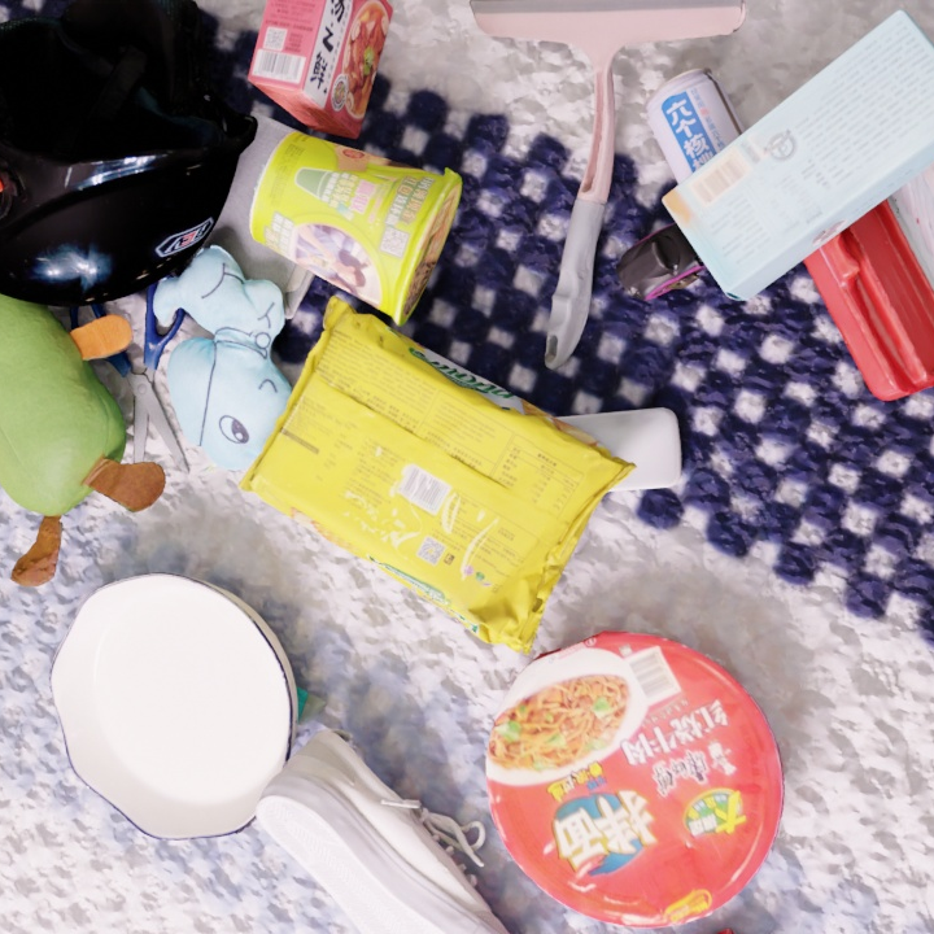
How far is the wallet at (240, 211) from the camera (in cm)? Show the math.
Edges: (258, 117), (292, 318)
True span ~ 15.3 cm
Span in the image = sqrt((292 - 258)**2 + (318 - 117)**2) = 204 px
Focal length ~ 1190 px
Distance from the camera = focal length * true span / span in the image = 1190 * 15.3 / 204 = 89.2 cm
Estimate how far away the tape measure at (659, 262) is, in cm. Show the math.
Edges: (621, 286), (691, 246)
True span ~ 5.4 cm
Span in the image = sqrt((691 - 621)**2 + (286 - 246)**2) = 81 px
Distance from the camera = focal length * true span / span in the image = 1190 * 5.4 / 81 = 79.3 cm
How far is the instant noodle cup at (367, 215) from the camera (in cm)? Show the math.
Edges: (260, 179), (441, 253)
True span ~ 13.5 cm
Span in the image = sqrt((441 - 260)**2 + (253 - 179)**2) = 196 px
Distance from the camera = focal length * true span / span in the image = 1190 * 13.5 / 196 = 82.0 cm
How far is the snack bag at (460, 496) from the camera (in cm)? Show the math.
Edges: (289, 398), (571, 556)
True span ~ 22.1 cm
Span in the image = sqrt((571 - 289)**2 + (556 - 398)**2) = 323 px
Distance from the camera = focal length * true span / span in the image = 1190 * 22.1 / 323 = 81.4 cm
